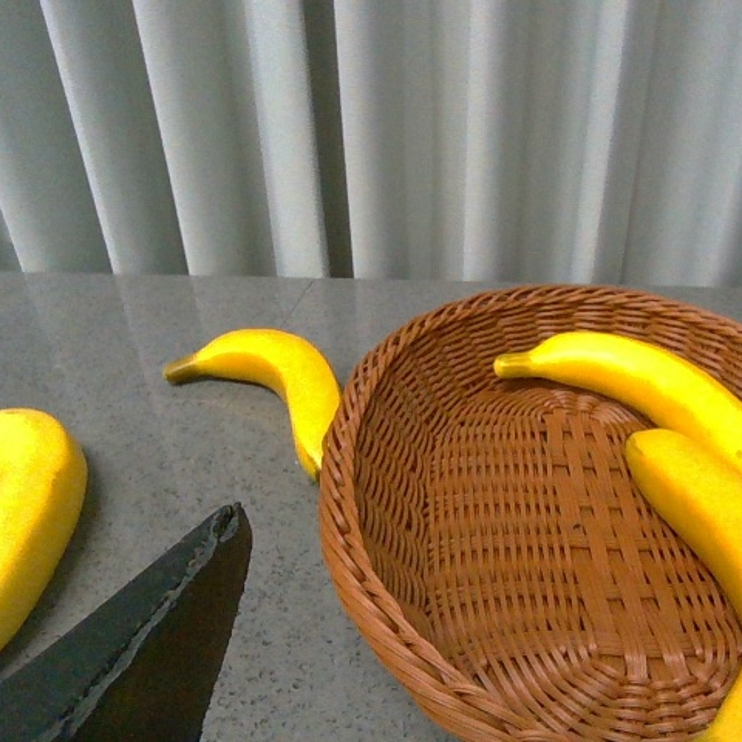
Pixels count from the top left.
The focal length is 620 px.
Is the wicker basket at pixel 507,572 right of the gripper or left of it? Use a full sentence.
Measured against the claw, the wicker basket at pixel 507,572 lies right.
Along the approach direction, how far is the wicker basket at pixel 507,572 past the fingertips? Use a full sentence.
Looking down the gripper's axis, the fingertips are behind the wicker basket at pixel 507,572 by 5 inches.
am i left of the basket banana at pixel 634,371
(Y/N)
Y
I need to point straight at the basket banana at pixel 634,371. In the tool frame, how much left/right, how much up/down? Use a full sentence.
To center the basket banana at pixel 634,371 on the tool axis, the gripper moves 4 inches to the right and 4 inches down.
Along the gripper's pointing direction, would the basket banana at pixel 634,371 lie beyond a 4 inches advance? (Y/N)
Y
